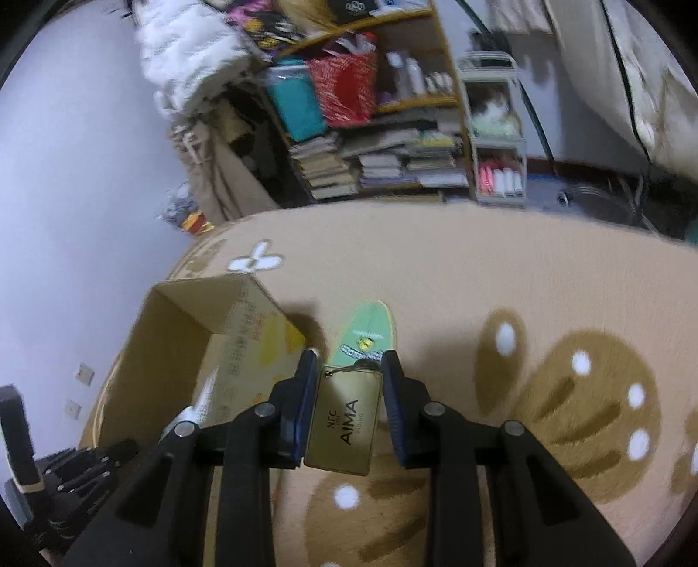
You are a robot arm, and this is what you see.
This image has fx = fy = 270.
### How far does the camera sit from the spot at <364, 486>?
Somewhere near 17.1 cm.

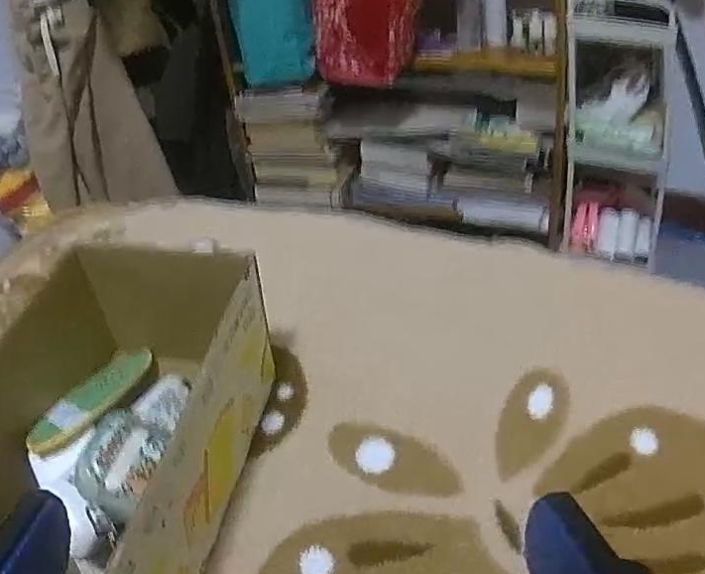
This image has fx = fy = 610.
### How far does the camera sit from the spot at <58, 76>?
Somewhere near 113.3 cm.

